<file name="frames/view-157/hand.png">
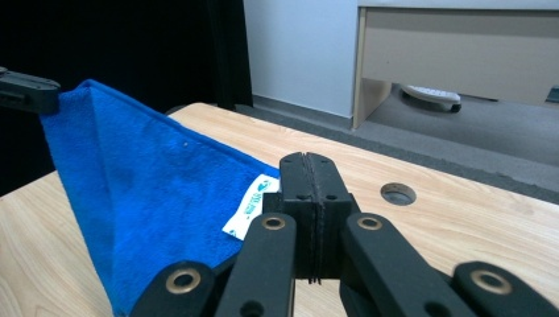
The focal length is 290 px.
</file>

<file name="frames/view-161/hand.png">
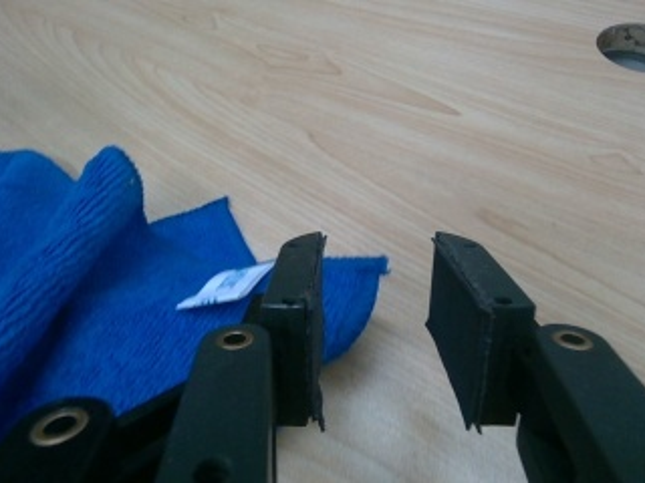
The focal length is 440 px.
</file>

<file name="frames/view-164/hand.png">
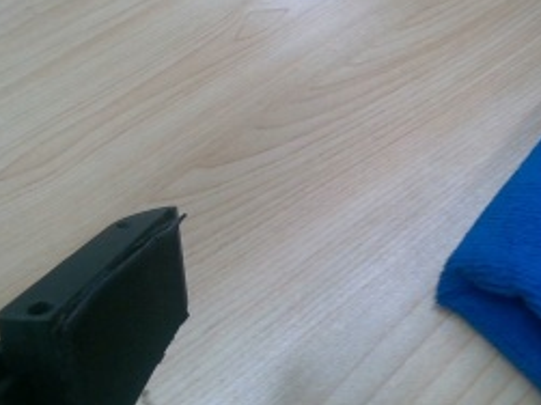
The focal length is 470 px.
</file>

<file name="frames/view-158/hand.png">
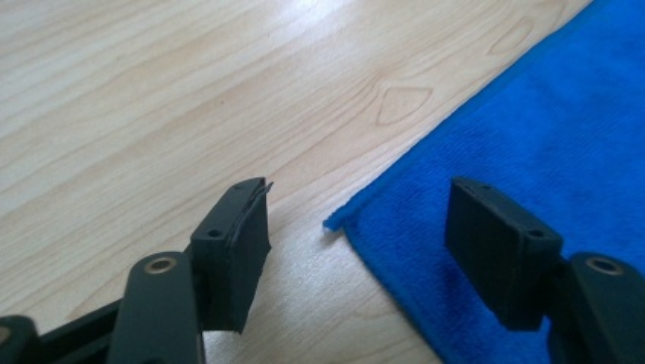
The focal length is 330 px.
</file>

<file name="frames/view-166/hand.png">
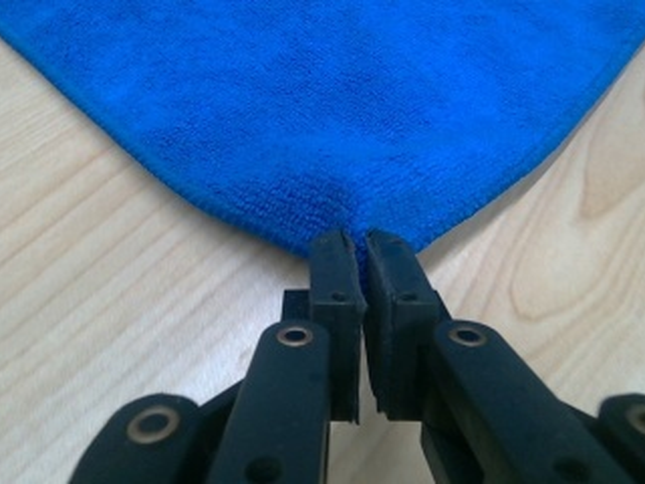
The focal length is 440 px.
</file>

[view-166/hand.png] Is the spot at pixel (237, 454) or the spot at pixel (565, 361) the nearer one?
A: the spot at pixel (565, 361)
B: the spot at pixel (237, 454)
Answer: B
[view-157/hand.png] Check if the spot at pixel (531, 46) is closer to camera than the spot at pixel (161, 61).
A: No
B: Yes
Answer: B
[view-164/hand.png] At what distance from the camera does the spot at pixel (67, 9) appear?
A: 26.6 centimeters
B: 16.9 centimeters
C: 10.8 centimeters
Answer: A
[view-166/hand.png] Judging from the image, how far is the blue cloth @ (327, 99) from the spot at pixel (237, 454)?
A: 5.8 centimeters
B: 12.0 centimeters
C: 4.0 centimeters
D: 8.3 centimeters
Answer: B
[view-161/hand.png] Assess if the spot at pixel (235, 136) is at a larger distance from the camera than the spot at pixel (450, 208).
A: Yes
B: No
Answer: A
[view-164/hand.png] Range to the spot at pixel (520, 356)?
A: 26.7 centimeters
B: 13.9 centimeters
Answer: B
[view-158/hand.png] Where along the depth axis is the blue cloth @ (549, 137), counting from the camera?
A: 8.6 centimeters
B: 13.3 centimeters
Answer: B
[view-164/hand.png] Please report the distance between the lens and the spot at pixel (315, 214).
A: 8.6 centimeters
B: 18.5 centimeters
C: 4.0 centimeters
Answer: B
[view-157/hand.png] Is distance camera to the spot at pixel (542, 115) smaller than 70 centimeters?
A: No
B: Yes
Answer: A
